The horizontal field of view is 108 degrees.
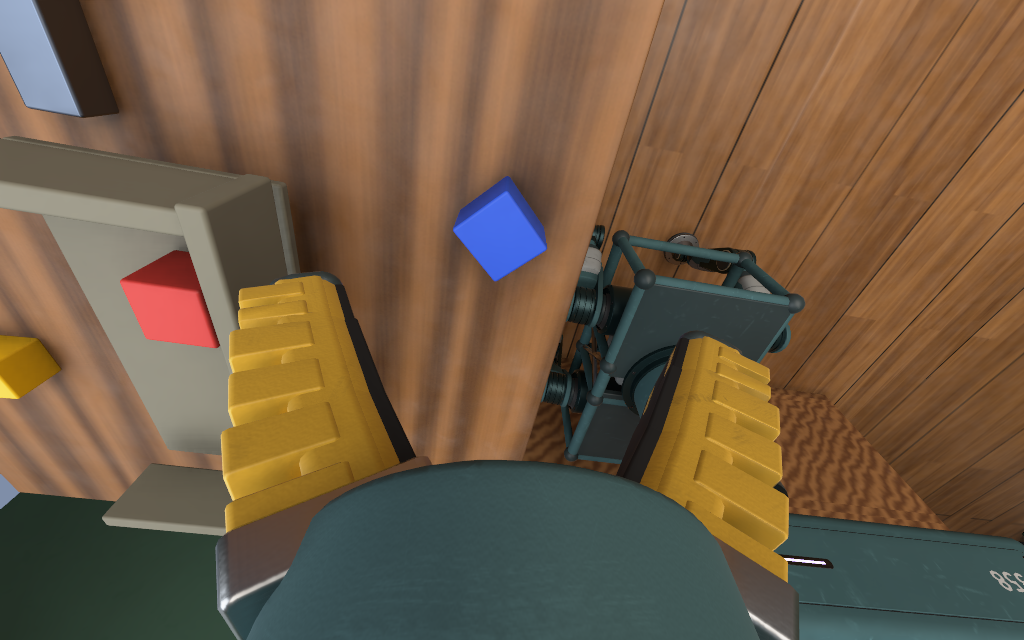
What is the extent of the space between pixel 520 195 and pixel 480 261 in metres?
0.051

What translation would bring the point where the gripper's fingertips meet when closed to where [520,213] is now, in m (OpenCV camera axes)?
(0.005, -0.073, 0.107)

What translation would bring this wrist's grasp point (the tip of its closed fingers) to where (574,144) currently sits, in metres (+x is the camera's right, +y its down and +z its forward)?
(0.040, -0.120, 0.120)

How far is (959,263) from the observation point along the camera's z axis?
1.128 meters

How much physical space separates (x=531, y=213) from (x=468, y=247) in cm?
4.9

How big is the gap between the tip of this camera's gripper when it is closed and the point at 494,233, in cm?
13.0

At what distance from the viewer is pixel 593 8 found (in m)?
0.201

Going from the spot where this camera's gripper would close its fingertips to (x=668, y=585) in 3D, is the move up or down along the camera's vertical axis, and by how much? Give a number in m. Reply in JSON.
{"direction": "down", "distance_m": 0.017}

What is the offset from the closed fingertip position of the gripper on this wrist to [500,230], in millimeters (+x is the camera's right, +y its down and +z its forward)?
(-7, -64, 113)

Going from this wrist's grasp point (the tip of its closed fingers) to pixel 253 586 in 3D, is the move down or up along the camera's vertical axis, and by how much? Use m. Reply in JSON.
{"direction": "down", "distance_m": 0.021}

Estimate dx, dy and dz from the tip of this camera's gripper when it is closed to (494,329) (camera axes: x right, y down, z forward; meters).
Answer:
(-0.015, -0.001, 0.202)

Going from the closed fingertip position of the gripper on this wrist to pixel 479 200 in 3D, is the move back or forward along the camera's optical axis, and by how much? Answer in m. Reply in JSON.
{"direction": "forward", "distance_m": 0.125}

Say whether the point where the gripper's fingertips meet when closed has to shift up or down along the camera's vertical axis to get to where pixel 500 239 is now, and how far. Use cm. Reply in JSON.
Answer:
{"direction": "up", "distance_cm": 5.9}

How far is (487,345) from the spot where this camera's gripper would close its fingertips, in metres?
0.213

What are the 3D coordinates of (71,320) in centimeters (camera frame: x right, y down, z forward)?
(-37.1, 0.0, 31.9)

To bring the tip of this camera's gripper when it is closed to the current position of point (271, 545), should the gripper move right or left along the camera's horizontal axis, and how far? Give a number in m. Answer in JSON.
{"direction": "left", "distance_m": 0.029}

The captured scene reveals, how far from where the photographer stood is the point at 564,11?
201mm

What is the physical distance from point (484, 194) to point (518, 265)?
52 millimetres

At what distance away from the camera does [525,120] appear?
23.1 cm

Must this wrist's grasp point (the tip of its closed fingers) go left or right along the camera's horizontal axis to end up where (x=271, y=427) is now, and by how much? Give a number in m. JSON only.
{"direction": "left", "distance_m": 0.039}
